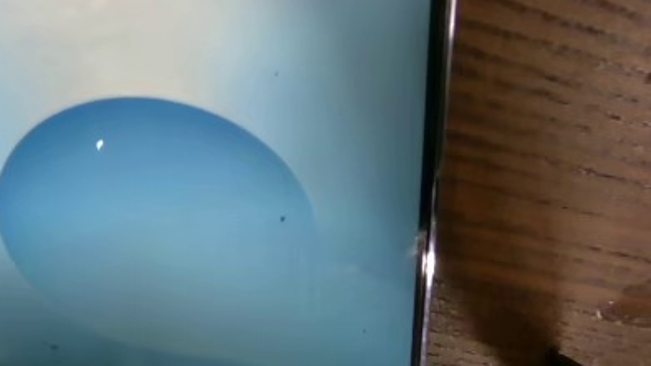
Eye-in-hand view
In camera coordinates, the point at [494, 32] has a depth of 6.4 cm.
Seen from the camera, the point at [648, 125] lies at a depth of 7.2 cm.
The point at [159, 267] is at a depth of 7.3 cm.
The point at [204, 350] appears at a camera distance of 8.1 cm.
